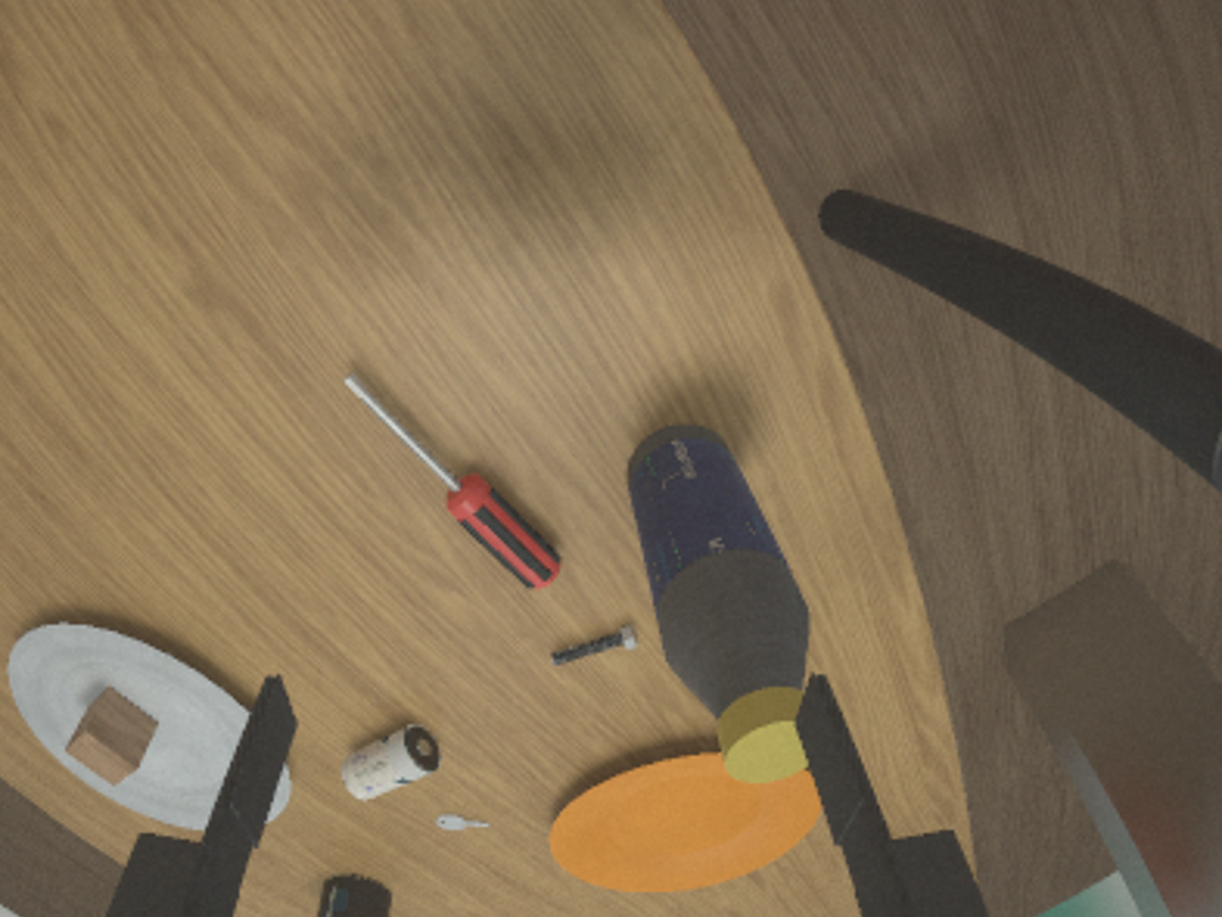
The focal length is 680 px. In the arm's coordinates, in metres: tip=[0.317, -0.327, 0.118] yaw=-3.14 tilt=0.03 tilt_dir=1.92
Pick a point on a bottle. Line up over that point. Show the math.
Bottle: at (722, 598)
Going straight down, the gripper lands at: (540, 374)
Error right in the image: about 0.057 m
Error up in the image: about -0.028 m
Image right, in the arm's axes = (cos(yaw), sin(yaw)) = (cos(-3.14), sin(-3.14)) = (-1.000, -0.002)
Image up, in the arm's axes = (-sin(yaw), cos(yaw)) = (0.002, -1.000)
Move = error right * image right + error up * image up = 0.057 * (-1.000, -0.002) + (-0.028) * (0.002, -1.000) = (-0.057, 0.028) m
New position = tip + move = (0.317, -0.327) + (-0.057, 0.028) = (0.260, -0.299) m
Length of the move = sqrt((-0.057)^2 + 0.028^2) = 0.064 m
Lined up already (within 0.02 m)? 0.064 >= 0.02, so no
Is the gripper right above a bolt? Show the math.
Bolt: at (598, 645)
Going straight down, the gripper lands at: (540, 374)
Error right in the image: about 0.032 m
Error up in the image: about -0.152 m
Image right, in the arm's axes = (cos(yaw), sin(yaw)) = (cos(-3.14), sin(-3.14)) = (-1.000, -0.002)
Image up, in the arm's axes = (-sin(yaw), cos(yaw)) = (0.002, -1.000)
Move = error right * image right + error up * image up = 0.032 * (-1.000, -0.002) + (-0.152) * (0.002, -1.000) = (-0.032, 0.152) m
New position = tip + move = (0.317, -0.327) + (-0.032, 0.152) = (0.285, -0.175) m
Length of the move = sqrt((-0.032)^2 + 0.152^2) = 0.155 m
Lined up (within 0.02 m)? 0.155 >= 0.02, so no
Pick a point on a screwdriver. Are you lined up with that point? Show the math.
Screwdriver: at (477, 508)
Going straight down, the gripper lands at: (540, 374)
Error right in the image: about -0.028 m
Error up in the image: about -0.055 m
Image right, in the arm's axes = (cos(yaw), sin(yaw)) = (cos(-3.14), sin(-3.14)) = (-1.000, -0.002)
Image up, in the arm's axes = (-sin(yaw), cos(yaw)) = (0.002, -1.000)
Move = error right * image right + error up * image up = -0.028 * (-1.000, -0.002) + (-0.055) * (0.002, -1.000) = (0.028, 0.055) m
New position = tip + move = (0.317, -0.327) + (0.028, 0.055) = (0.345, -0.272) m
Length of the move = sqrt(0.028^2 + 0.055^2) = 0.062 m
Lined up (within 0.02 m)? 0.062 >= 0.02, so no
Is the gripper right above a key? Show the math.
Key: at (458, 822)
Going straight down, the gripper lands at: (540, 374)
Error right in the image: about -0.063 m
Error up in the image: about -0.347 m
Image right, in the arm's axes = (cos(yaw), sin(yaw)) = (cos(-3.14), sin(-3.14)) = (-1.000, -0.002)
Image up, in the arm's axes = (-sin(yaw), cos(yaw)) = (0.002, -1.000)
Move = error right * image right + error up * image up = -0.063 * (-1.000, -0.002) + (-0.347) * (0.002, -1.000) = (0.062, 0.347) m
New position = tip + move = (0.317, -0.327) + (0.062, 0.347) = (0.379, 0.020) m
Length of the move = sqrt(0.062^2 + 0.347^2) = 0.352 m
Lined up (within 0.02 m)? 0.352 >= 0.02, so no
